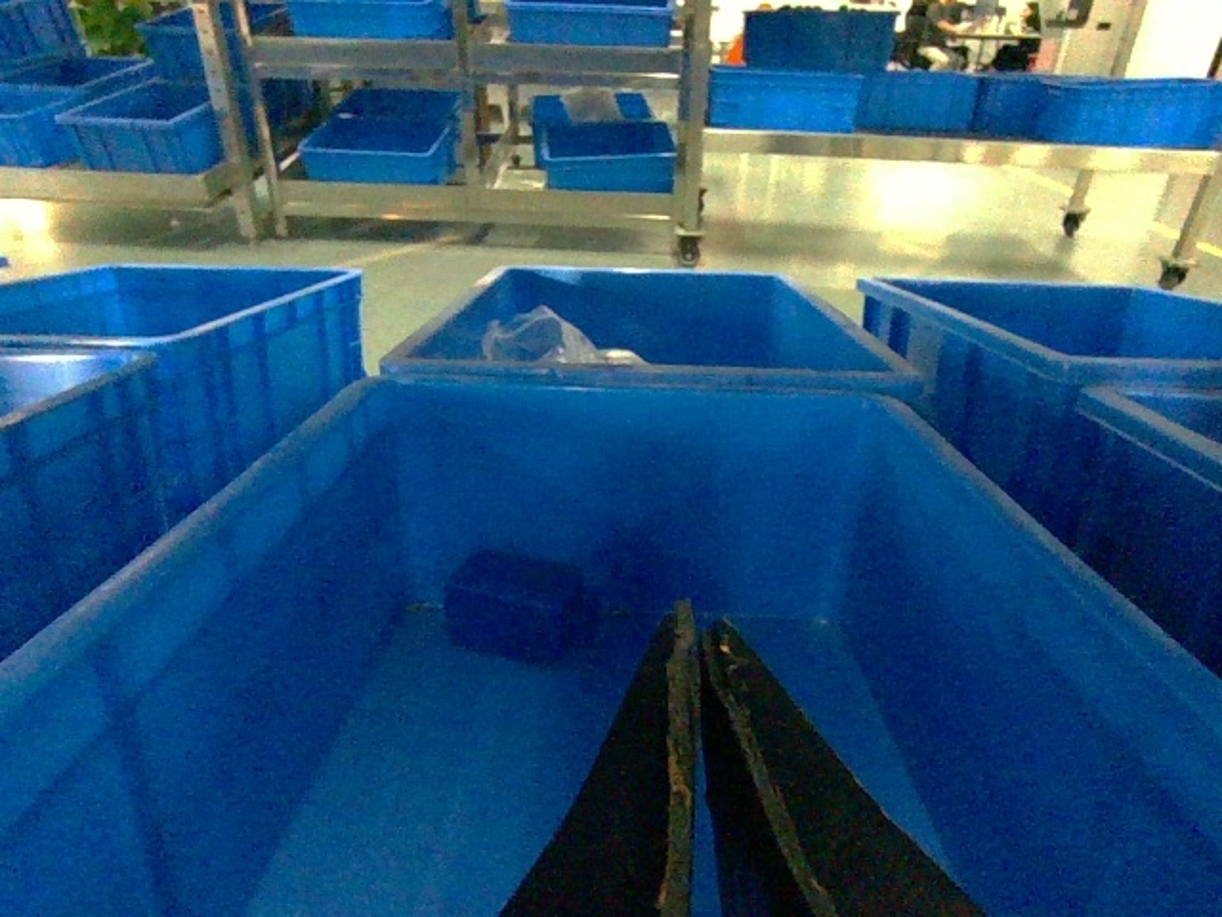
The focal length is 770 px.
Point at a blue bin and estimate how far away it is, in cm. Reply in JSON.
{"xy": [753, 344], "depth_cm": 91.9}
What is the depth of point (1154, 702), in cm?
21.1
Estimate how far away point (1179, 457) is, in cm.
38.5
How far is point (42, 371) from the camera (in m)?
0.51
